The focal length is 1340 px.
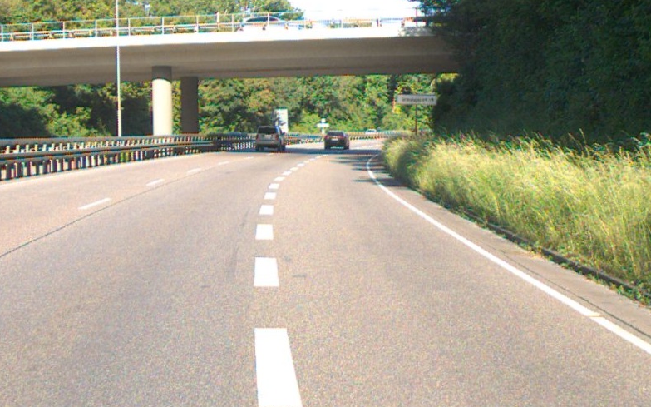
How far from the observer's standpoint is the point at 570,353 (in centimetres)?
961

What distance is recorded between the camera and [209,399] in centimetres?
768

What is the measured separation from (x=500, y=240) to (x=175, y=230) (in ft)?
16.0

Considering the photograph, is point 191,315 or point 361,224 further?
point 361,224

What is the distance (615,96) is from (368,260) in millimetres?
11766

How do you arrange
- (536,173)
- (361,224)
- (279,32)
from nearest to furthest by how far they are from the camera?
(536,173) < (361,224) < (279,32)

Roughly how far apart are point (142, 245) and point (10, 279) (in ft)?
13.9

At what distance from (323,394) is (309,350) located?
5.00 ft

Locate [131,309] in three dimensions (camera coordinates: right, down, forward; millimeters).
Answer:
(-1633, 850, 11361)

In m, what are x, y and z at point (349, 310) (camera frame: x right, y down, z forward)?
(0.20, 0.87, 11.59)

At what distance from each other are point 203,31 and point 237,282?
6408cm

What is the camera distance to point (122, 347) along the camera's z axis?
951 centimetres

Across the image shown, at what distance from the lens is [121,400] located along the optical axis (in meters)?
7.69

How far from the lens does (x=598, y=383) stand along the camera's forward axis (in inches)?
328

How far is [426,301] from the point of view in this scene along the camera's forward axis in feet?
40.5

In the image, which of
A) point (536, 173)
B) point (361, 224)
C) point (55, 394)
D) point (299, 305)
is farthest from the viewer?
point (361, 224)

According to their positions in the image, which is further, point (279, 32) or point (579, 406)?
point (279, 32)

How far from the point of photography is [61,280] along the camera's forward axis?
44.4 ft

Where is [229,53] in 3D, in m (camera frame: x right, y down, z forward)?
(-5.69, -8.38, 78.74)

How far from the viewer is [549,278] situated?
14434 mm

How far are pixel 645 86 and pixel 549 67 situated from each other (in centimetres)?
954

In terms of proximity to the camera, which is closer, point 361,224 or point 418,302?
point 418,302

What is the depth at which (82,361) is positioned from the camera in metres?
8.96
